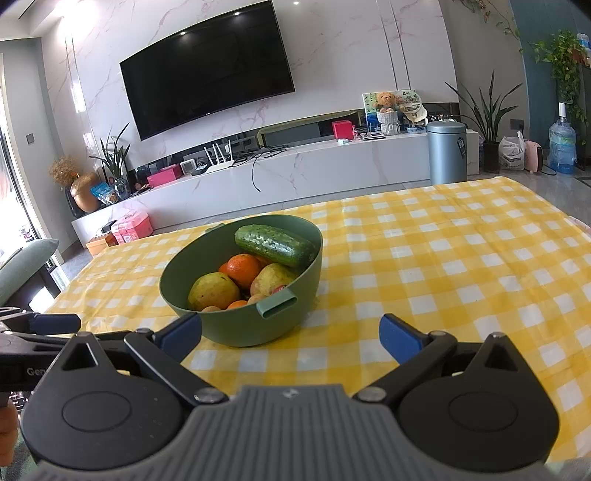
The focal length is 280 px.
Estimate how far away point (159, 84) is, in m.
1.556
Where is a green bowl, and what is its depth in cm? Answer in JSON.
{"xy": [249, 328], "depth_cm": 24.9}
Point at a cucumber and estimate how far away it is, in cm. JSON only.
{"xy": [282, 246], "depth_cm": 28.5}
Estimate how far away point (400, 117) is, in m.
1.621
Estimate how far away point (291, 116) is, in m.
1.749
